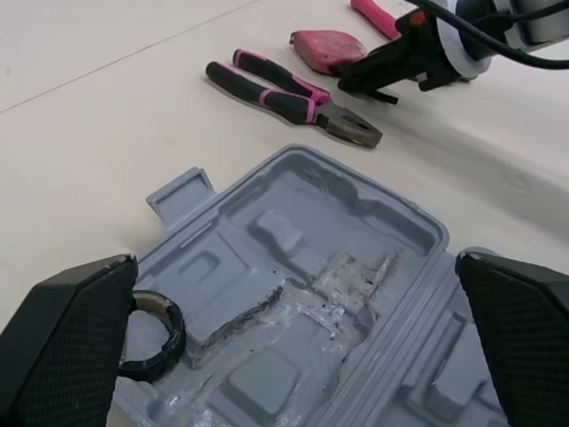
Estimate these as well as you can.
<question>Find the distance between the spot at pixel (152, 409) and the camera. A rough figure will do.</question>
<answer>~8 inches.</answer>
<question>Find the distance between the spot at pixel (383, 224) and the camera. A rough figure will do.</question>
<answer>~12 inches.</answer>
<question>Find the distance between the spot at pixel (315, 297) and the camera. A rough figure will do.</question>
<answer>~10 inches.</answer>
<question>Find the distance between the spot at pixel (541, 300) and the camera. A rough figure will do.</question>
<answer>~3 inches.</answer>
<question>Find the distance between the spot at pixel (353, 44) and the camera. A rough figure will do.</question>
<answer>~18 inches.</answer>
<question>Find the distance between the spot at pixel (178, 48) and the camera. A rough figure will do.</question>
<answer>~17 inches.</answer>
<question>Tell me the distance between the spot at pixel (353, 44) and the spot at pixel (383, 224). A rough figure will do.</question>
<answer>~9 inches.</answer>
